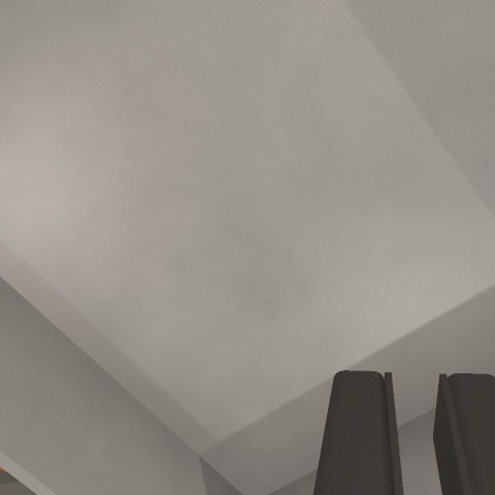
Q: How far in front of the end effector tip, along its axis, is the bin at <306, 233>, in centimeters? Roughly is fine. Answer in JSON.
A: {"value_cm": 16}
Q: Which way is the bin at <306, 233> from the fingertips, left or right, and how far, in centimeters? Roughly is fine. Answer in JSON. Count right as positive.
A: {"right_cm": -2}
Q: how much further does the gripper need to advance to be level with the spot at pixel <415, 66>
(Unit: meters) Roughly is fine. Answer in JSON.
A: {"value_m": 0.16}
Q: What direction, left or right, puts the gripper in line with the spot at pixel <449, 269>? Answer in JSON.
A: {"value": "right"}
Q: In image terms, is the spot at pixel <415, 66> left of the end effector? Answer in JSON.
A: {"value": false}
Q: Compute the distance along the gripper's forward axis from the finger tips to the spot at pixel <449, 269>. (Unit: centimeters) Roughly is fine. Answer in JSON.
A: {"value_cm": 16}
